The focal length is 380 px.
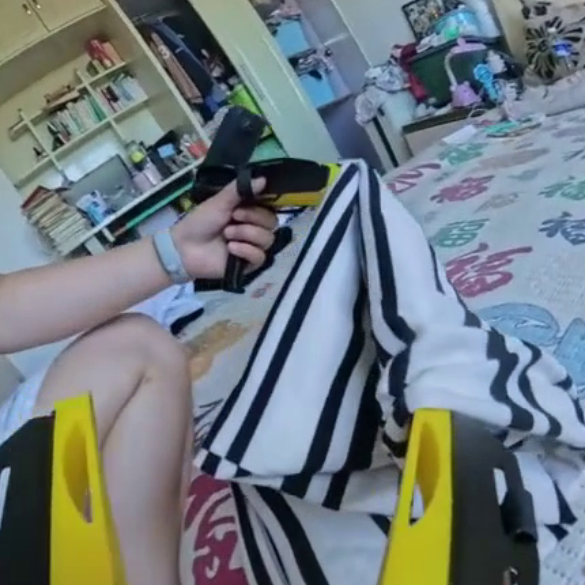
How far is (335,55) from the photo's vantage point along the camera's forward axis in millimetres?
2374

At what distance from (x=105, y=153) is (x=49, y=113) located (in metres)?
0.46

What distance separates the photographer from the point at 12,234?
207.6cm

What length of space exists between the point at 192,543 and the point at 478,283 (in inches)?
13.01

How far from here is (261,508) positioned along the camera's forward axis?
8.63 inches

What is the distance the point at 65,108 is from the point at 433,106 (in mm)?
2087

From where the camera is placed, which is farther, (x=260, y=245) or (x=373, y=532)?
(x=260, y=245)

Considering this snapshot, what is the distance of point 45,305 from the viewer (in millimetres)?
338

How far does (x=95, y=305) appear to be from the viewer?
14.11 inches

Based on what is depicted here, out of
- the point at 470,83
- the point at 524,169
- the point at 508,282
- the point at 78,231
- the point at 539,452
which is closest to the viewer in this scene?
the point at 539,452

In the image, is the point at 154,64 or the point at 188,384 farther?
the point at 154,64

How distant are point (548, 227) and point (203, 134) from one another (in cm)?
206.9

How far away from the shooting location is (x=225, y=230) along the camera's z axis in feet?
1.25

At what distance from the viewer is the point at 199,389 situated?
0.43 m

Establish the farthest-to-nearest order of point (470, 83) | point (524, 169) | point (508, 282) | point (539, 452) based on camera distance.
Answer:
point (470, 83) > point (524, 169) > point (508, 282) > point (539, 452)

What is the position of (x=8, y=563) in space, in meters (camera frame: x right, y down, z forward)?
(-0.054, 0.048, 0.046)

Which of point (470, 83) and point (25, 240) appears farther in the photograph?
point (25, 240)

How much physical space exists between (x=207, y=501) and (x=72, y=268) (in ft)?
0.89

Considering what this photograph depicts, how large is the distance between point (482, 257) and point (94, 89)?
2.61m

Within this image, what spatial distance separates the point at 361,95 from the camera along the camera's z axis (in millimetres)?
1913

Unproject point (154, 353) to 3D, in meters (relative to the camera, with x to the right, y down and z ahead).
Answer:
(-0.137, 0.056, 0.360)

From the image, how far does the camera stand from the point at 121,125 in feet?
7.54

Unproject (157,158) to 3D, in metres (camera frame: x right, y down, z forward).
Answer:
(-0.798, -0.855, 2.245)
